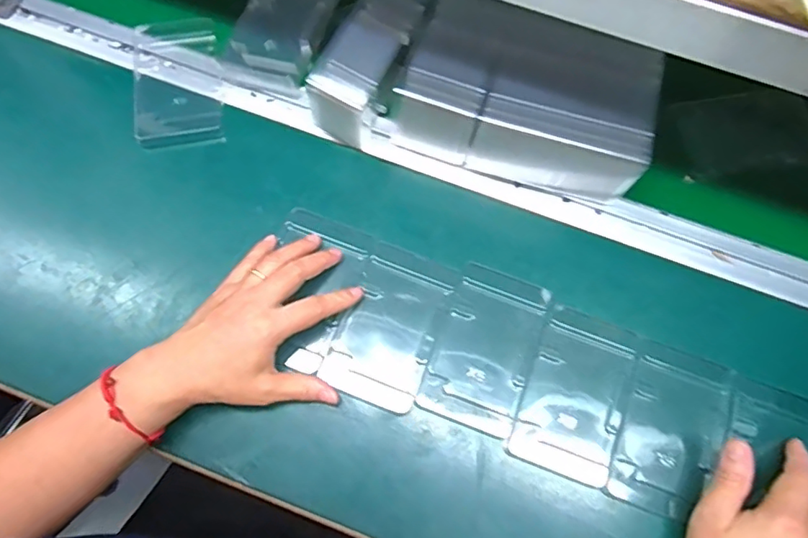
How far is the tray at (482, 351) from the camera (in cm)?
44.5
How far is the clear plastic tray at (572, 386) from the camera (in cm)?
43.5
